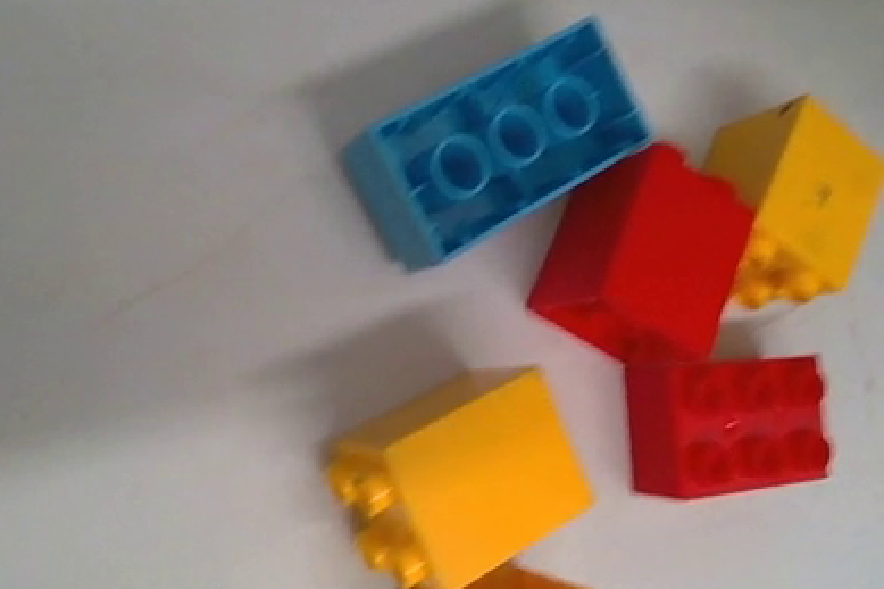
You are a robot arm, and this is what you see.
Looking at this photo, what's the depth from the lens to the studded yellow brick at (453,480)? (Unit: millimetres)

171 mm

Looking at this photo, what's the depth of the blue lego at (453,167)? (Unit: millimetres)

193 mm

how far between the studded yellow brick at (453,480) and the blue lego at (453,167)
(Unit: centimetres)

6.7 cm

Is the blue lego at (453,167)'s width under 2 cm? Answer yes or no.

no

